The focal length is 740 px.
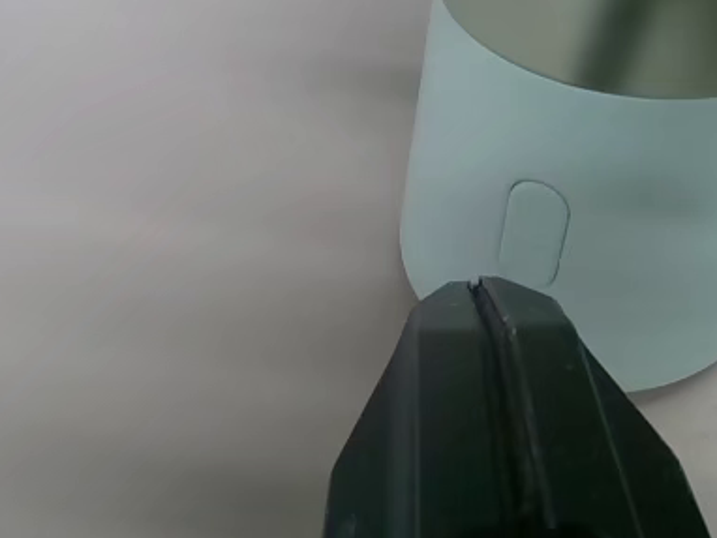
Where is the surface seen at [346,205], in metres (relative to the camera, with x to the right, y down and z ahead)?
(-0.002, -0.015, 0.172)

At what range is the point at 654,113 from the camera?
98 mm

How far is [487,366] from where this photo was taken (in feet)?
0.240

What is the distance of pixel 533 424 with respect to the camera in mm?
63

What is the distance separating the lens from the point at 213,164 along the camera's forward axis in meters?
0.185

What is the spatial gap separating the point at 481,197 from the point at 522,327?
45 millimetres

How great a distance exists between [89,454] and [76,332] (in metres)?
0.029

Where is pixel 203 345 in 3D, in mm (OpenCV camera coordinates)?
(-30, 15, 152)

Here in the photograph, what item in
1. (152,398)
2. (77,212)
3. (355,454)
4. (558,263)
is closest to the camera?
(355,454)

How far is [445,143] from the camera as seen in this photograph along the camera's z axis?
122mm

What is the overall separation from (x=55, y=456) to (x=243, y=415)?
0.034 metres

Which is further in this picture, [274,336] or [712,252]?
[274,336]

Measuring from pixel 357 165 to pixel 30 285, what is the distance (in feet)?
0.251

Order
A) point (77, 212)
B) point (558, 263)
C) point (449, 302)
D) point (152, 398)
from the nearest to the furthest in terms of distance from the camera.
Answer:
point (449, 302)
point (558, 263)
point (152, 398)
point (77, 212)

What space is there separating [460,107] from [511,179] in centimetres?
1.4

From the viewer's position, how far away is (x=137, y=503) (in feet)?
0.434

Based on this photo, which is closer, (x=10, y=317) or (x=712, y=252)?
(x=712, y=252)

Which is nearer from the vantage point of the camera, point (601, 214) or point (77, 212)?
point (601, 214)

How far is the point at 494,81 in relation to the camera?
107mm

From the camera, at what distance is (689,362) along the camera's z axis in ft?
0.429

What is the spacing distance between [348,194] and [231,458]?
0.221ft

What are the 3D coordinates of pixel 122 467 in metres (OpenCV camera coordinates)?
(-0.041, 0.035, 0.137)

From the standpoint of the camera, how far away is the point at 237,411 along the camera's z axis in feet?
0.464
